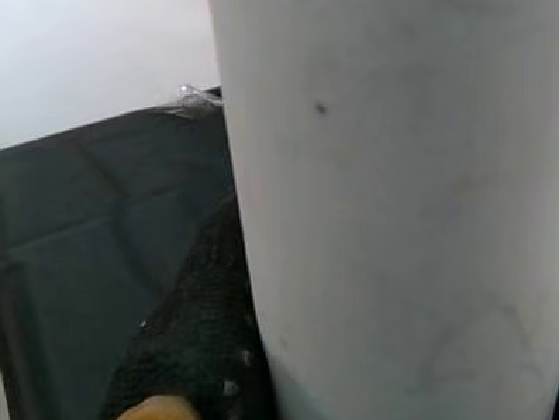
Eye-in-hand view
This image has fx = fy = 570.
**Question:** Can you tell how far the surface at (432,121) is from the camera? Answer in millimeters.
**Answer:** The surface at (432,121) sits about 50 millimeters away.

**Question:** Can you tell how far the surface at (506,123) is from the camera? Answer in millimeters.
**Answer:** The surface at (506,123) sits about 50 millimeters away.

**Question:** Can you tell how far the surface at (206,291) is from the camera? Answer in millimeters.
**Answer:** The surface at (206,291) sits about 65 millimeters away.

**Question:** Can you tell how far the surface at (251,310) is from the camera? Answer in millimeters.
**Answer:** The surface at (251,310) sits about 64 millimeters away.

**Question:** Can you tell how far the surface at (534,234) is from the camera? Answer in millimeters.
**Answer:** The surface at (534,234) sits about 51 millimeters away.

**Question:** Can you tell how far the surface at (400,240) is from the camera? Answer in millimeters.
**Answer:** The surface at (400,240) sits about 51 millimeters away.

